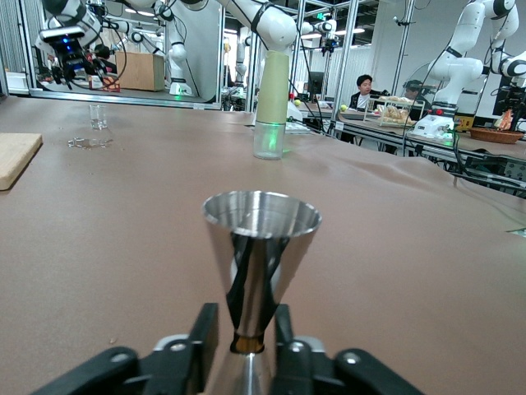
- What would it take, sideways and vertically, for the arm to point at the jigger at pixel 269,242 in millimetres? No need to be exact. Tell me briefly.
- Just 12 mm to the right and 52 mm up.
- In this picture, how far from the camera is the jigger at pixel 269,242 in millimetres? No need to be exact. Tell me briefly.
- Its depth is about 113 mm.
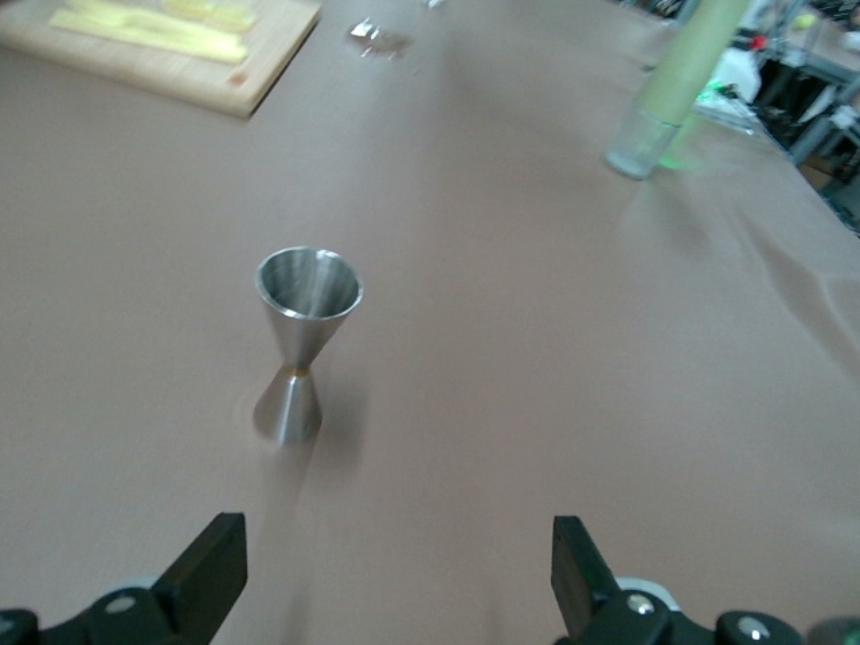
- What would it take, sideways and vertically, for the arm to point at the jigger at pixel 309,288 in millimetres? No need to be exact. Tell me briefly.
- Just 52 mm to the left and 73 mm up.
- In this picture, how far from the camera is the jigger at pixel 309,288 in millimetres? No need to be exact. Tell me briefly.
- Its depth is about 260 mm.
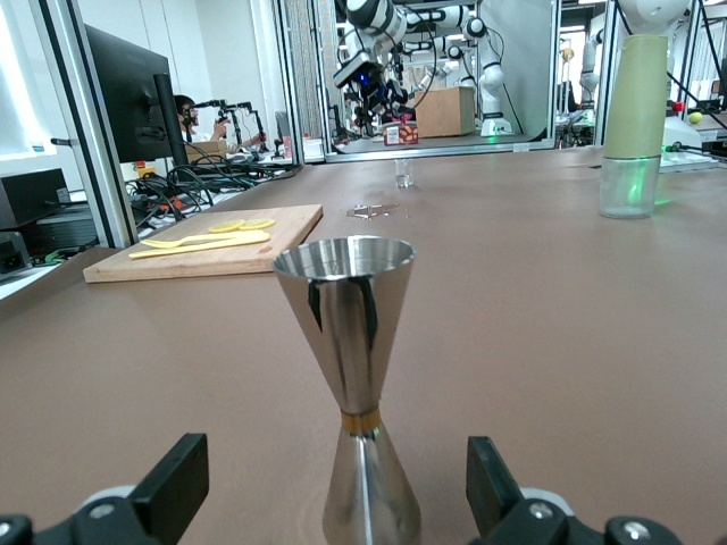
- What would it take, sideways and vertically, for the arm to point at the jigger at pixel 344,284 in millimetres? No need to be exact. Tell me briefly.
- Just 4 mm to the right and 64 mm up.
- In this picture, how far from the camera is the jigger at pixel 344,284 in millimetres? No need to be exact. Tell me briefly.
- Its depth is about 124 mm.
